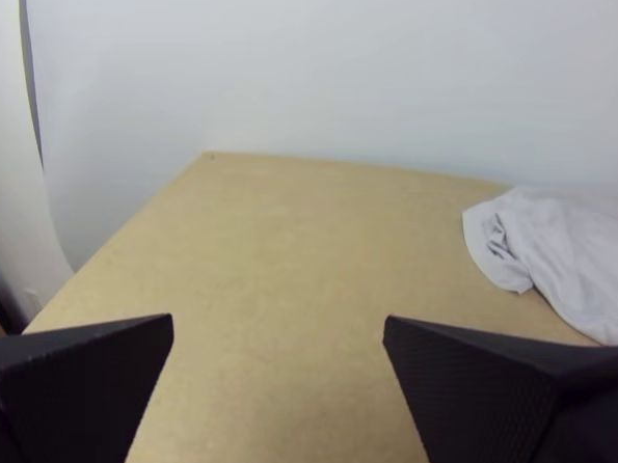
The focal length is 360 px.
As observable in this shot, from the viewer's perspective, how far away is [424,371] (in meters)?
0.087

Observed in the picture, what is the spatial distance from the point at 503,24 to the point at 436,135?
0.698ft

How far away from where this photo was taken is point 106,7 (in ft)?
1.433

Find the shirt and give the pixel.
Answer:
(613, 270)

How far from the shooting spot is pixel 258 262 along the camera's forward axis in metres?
0.317

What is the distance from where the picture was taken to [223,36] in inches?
18.26

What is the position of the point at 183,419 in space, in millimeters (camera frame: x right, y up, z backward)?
(-72, -111, -180)

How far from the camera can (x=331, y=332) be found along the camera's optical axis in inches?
9.86

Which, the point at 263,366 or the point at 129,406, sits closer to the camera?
the point at 129,406

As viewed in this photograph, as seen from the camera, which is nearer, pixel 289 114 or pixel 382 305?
pixel 382 305

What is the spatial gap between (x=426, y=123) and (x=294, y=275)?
342 mm

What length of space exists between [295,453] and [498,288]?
230 millimetres

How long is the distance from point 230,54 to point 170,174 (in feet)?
0.775

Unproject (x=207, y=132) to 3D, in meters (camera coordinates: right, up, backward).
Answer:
(-0.161, 0.160, -0.545)

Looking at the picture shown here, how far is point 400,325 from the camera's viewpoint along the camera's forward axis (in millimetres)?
103

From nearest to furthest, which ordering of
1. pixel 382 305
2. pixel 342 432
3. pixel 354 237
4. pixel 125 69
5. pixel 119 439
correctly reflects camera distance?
pixel 119 439
pixel 342 432
pixel 382 305
pixel 354 237
pixel 125 69

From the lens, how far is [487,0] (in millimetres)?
394

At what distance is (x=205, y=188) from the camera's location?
0.443 metres
